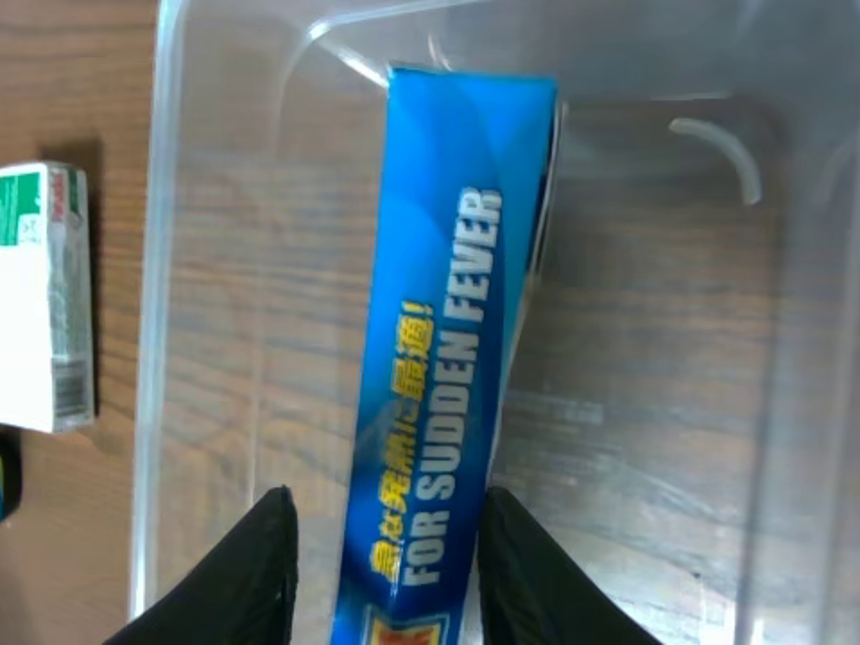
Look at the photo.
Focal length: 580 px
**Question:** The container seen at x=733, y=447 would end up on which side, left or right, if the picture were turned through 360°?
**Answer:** Right.

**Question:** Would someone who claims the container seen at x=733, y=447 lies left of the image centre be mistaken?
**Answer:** Yes.

